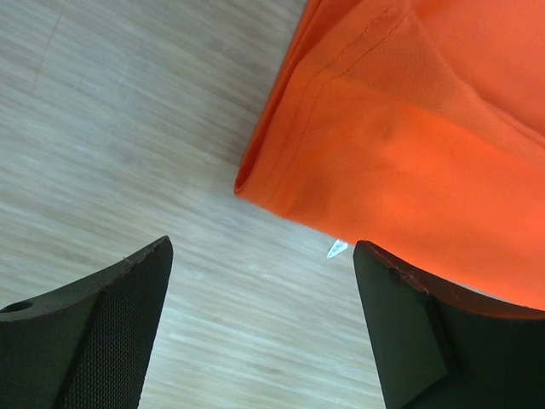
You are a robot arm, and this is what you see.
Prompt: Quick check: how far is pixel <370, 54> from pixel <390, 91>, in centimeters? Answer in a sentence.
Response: distance from pixel <370, 54> to pixel <390, 91> is roughly 2.1 centimeters

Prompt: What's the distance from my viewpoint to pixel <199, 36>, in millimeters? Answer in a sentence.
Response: From the viewpoint of this photo, pixel <199, 36> is 149 millimeters away.

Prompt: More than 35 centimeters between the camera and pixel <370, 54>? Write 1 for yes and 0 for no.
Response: 0

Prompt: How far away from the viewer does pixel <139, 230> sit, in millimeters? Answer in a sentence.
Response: The depth of pixel <139, 230> is 185 millimeters.

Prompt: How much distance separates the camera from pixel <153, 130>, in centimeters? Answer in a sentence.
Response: From the viewpoint of this photo, pixel <153, 130> is 16.4 centimeters away.

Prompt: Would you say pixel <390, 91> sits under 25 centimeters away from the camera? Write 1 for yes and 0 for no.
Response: 1

